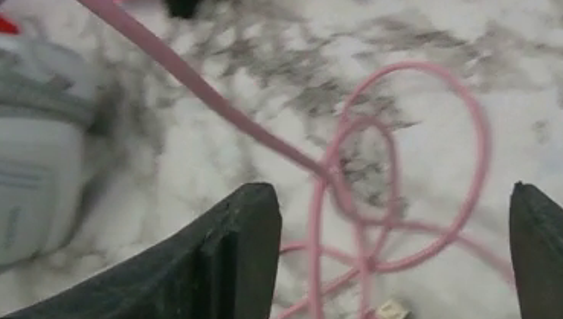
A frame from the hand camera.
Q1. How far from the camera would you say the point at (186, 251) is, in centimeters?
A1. 10.7

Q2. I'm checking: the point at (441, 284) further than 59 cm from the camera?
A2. No.

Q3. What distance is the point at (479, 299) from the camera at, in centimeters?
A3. 30.0

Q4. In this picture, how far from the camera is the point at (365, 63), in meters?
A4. 0.402

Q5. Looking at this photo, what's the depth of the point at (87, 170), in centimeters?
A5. 52.5

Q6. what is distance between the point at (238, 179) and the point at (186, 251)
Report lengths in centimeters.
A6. 32.1

